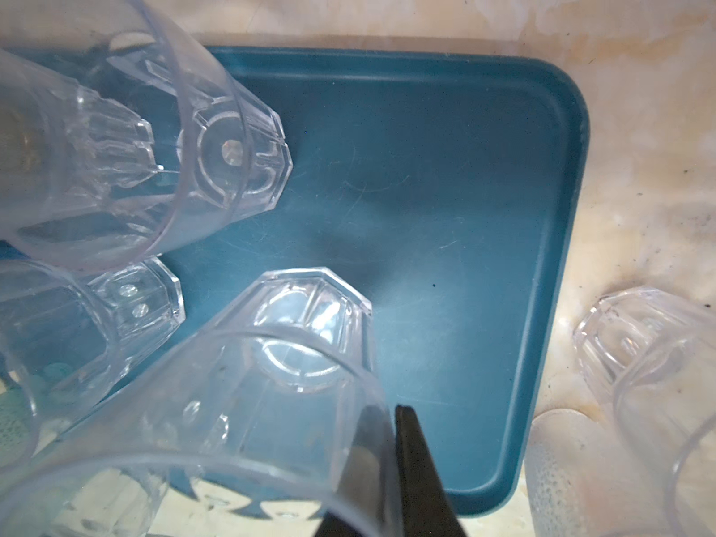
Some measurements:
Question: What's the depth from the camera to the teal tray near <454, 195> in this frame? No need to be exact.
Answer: 7 in.

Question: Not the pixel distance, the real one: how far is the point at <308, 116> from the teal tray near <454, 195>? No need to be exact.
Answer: 4 in.

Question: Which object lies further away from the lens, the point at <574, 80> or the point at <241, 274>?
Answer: The point at <241, 274>.

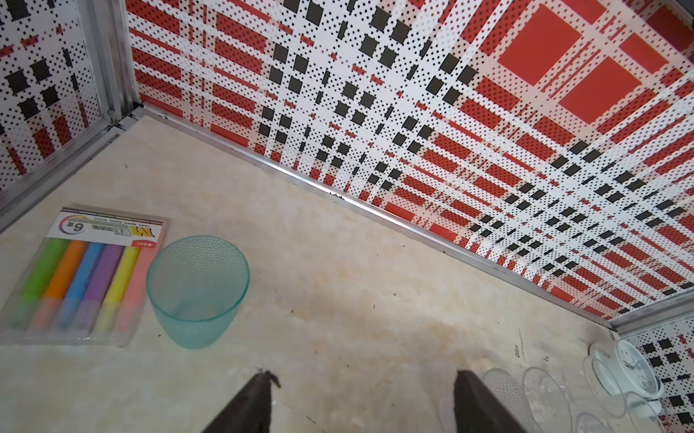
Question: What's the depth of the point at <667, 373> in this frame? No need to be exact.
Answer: 24 in.

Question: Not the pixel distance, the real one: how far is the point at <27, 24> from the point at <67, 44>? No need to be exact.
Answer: 2 in.

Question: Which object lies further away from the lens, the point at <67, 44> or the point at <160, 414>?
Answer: The point at <67, 44>.

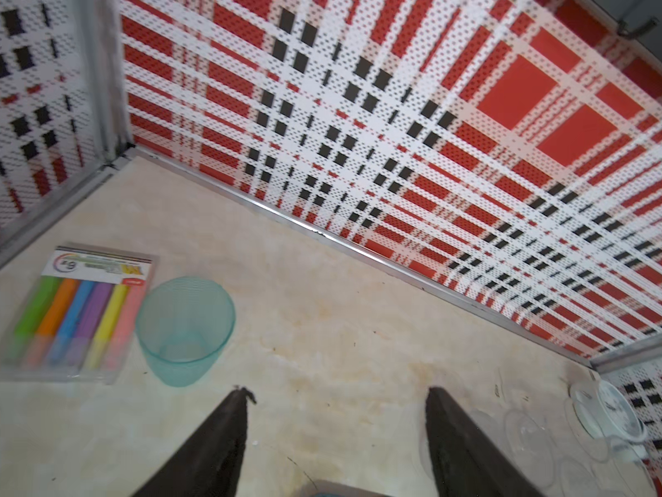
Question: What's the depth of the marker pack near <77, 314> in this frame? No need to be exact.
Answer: 12 in.

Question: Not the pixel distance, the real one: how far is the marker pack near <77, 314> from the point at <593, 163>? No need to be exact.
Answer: 28 in.

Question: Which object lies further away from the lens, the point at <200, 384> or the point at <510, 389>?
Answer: The point at <510, 389>.

